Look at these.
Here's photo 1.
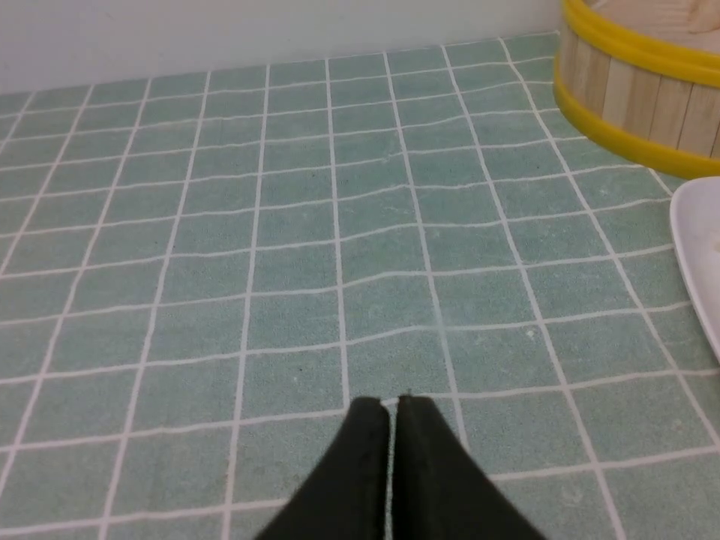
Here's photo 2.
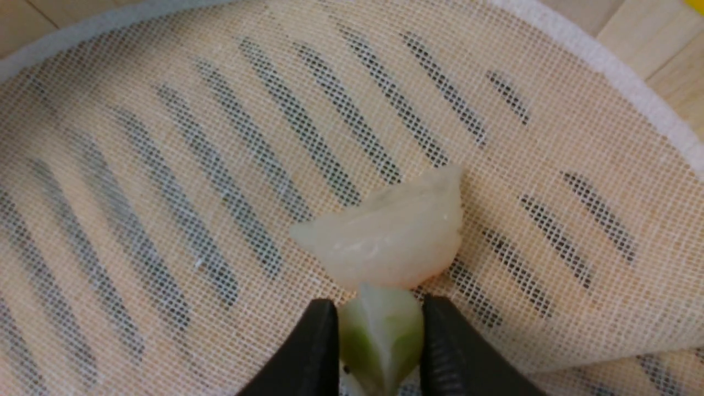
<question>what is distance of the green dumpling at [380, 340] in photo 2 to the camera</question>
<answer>About 9.9 cm.</answer>
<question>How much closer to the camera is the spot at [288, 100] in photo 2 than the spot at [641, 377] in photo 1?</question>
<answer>15.3 cm.</answer>
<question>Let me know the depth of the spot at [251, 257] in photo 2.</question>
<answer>About 12.6 cm.</answer>
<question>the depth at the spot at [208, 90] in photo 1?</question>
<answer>About 53.8 cm.</answer>
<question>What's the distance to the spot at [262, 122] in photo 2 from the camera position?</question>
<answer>About 13.3 cm.</answer>
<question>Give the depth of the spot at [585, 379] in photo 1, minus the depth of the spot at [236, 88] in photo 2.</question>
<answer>15.3 cm.</answer>
